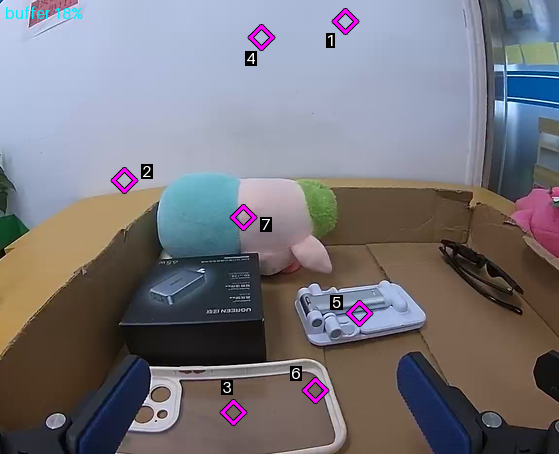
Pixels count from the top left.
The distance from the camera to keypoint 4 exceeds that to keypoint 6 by 54 cm.
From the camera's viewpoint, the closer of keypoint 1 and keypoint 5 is keypoint 5.
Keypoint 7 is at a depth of 27 cm.
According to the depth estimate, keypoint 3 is 15 cm from the camera.
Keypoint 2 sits 82 cm from the camera.
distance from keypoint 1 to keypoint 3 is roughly 92 cm
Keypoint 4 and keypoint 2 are 57 cm apart.
